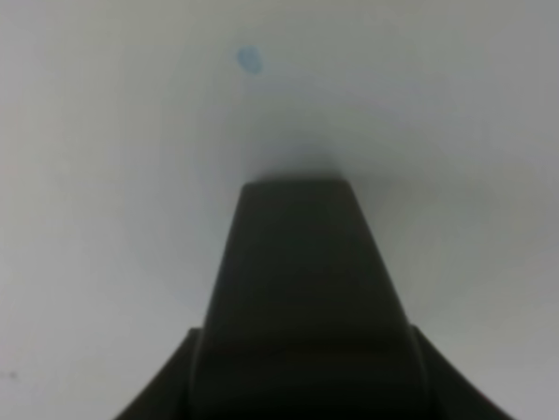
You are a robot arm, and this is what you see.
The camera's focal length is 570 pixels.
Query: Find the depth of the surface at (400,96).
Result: 0.182 m
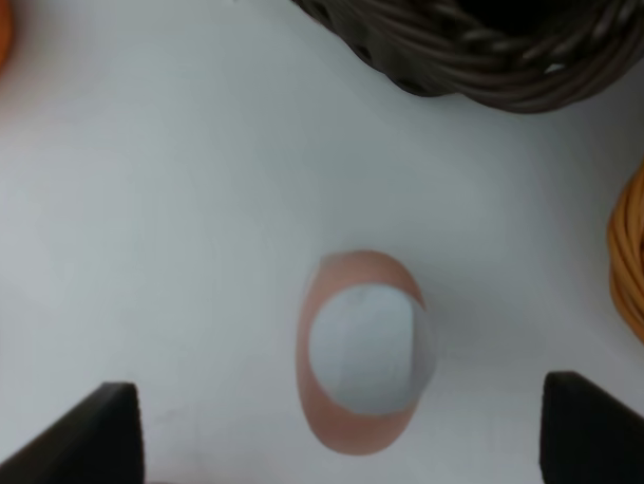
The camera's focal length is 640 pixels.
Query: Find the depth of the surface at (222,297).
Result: 0.255 m
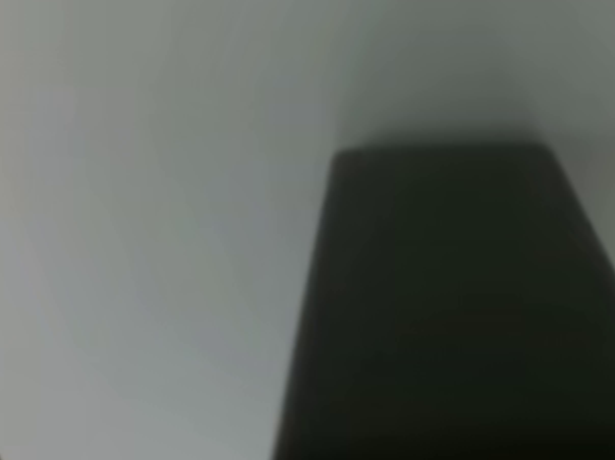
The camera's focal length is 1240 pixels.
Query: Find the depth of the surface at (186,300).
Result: 0.209 m
